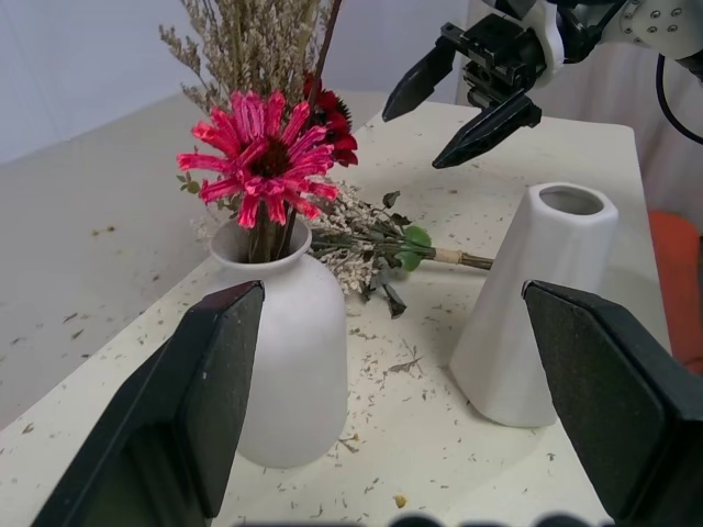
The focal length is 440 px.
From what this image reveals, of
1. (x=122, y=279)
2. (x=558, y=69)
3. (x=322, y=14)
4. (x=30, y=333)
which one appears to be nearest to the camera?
(x=322, y=14)

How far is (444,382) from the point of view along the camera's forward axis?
29.5 cm

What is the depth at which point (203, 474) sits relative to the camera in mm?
66

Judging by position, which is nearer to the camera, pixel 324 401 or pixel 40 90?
pixel 324 401

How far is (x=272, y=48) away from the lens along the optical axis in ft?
0.56

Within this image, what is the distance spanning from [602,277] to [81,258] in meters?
0.43

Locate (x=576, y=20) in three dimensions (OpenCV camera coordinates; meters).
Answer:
(0.156, -0.173, 0.295)

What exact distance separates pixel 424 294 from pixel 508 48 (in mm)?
194

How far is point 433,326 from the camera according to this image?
33.7 centimetres

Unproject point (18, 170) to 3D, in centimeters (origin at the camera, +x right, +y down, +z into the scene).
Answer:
(-44.1, -12.9, 56.1)

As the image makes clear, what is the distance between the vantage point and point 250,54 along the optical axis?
0.560ft

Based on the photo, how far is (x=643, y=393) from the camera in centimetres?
6.3

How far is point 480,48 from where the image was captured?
0.30 metres

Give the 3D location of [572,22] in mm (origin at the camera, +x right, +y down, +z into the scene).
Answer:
(153, -171, 294)

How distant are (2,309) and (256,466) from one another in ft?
0.88

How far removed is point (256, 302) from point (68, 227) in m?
0.45

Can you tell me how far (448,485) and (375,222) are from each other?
20.4 centimetres

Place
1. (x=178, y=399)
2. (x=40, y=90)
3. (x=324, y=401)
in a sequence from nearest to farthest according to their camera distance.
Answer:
1. (x=178, y=399)
2. (x=324, y=401)
3. (x=40, y=90)

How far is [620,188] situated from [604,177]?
3.0 centimetres

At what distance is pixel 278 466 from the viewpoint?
0.816 feet

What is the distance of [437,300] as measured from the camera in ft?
1.18

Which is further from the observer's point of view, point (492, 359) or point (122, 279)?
point (122, 279)

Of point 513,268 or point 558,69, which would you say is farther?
point 558,69
